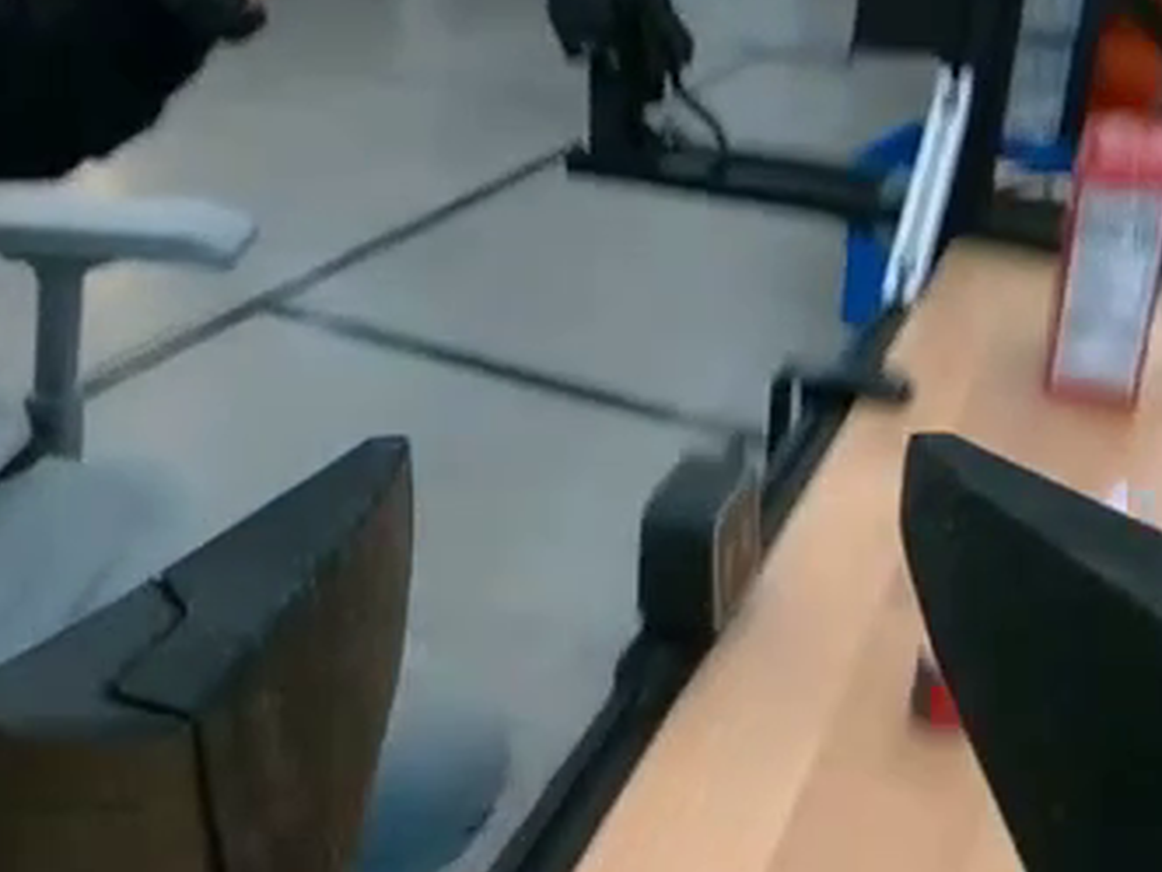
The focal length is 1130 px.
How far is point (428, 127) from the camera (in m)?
4.025
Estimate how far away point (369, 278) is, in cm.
277.9
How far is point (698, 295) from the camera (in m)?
2.710
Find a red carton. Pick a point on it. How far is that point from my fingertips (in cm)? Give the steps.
Where the fingertips would meet: pixel (652, 478), depth ≈ 10.9 cm
Red carton: pixel (1118, 225), depth ≈ 50.4 cm
Forward = object depth - fingertip depth = 50.4 - 10.9 = 39.5 cm
Right of the fingertips ≈ 24.7 cm
Down from the fingertips ≈ -4.6 cm
Total distance = √(forward² + right² + down²) = √(39.5² + 24.7² + (-4.6)²) = 46.8 cm
